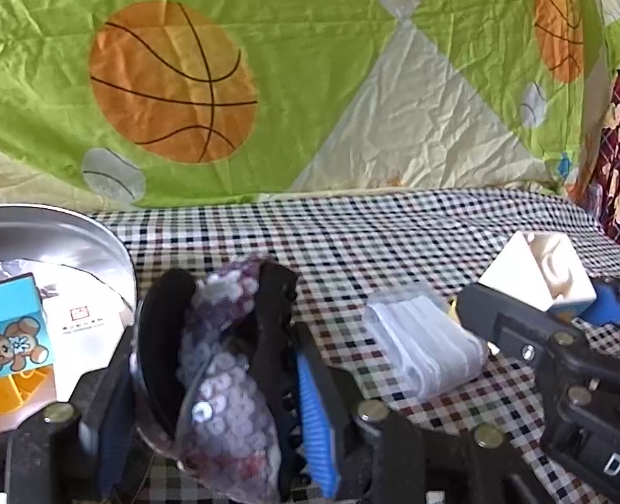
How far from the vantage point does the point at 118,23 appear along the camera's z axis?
0.268m

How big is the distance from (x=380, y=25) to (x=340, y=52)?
58 millimetres

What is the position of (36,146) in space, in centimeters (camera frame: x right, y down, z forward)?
(-25.6, -10.2, 30.4)

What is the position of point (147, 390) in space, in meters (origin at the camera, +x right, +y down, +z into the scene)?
(-0.037, 0.033, 0.085)

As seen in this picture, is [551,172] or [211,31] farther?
[551,172]

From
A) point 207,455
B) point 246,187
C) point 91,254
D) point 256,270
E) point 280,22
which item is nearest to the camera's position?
point 207,455

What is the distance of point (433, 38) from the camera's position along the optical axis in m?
0.395

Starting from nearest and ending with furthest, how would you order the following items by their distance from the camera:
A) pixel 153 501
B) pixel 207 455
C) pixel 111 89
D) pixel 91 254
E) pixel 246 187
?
pixel 207 455
pixel 153 501
pixel 91 254
pixel 111 89
pixel 246 187

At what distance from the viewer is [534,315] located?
11.8cm

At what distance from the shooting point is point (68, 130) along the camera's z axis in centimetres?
30.7

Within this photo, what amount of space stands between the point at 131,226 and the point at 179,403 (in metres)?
0.288

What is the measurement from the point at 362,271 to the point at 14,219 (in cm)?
28.0

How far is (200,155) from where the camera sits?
371 millimetres

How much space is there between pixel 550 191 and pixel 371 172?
0.327m

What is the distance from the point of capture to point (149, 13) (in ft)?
0.899

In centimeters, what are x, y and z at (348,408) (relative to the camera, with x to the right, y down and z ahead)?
(1.0, 3.5, 8.5)

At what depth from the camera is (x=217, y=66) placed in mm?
326

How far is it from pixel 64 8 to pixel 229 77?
16.3 cm

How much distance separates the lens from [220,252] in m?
0.334

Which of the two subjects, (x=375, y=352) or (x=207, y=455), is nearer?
(x=207, y=455)

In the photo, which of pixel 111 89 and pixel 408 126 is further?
pixel 408 126

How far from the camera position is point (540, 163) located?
0.531 metres

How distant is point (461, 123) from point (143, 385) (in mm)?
487
